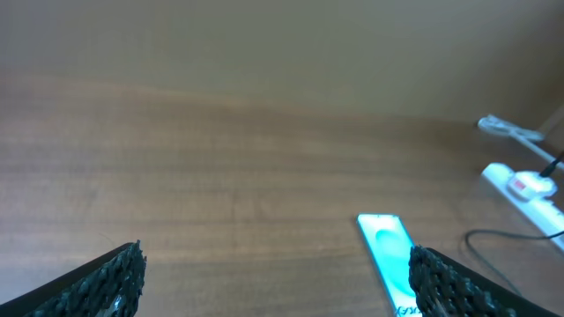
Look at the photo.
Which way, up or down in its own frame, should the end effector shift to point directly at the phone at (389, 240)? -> down
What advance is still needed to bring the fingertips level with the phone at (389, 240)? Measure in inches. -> 8.8
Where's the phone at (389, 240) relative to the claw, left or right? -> right
